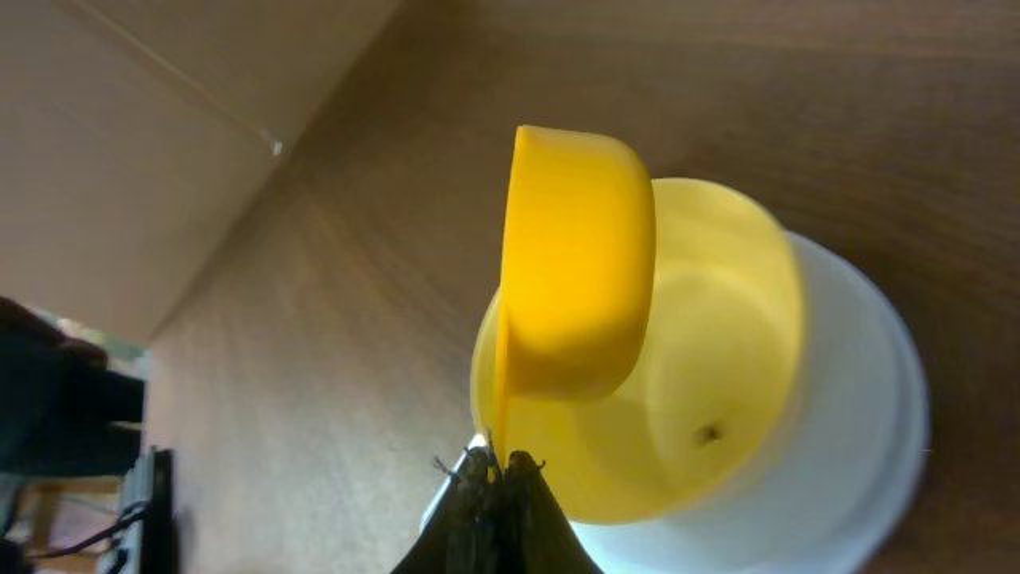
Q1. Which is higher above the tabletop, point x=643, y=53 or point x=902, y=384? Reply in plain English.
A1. Point x=902, y=384 is higher.

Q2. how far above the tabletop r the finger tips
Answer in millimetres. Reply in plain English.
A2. I'd estimate 147 millimeters.

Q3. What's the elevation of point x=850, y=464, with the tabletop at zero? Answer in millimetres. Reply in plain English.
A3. It's 37 millimeters up.

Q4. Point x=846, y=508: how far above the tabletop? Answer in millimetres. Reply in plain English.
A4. Its height is 34 millimeters.

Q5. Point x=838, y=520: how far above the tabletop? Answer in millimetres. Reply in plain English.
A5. Its height is 34 millimeters.

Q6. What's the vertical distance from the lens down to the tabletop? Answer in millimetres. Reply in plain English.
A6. It's 224 millimeters up.

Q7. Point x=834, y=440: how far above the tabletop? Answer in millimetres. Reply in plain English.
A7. It's 39 millimeters up.

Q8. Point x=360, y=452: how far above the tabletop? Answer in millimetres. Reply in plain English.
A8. It's 0 millimeters up.

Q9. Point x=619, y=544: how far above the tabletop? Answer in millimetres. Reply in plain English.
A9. It's 36 millimeters up.

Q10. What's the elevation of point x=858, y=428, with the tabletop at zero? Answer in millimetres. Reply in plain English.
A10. Its height is 38 millimeters.

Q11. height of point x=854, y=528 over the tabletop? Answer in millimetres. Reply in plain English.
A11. It's 25 millimeters up.

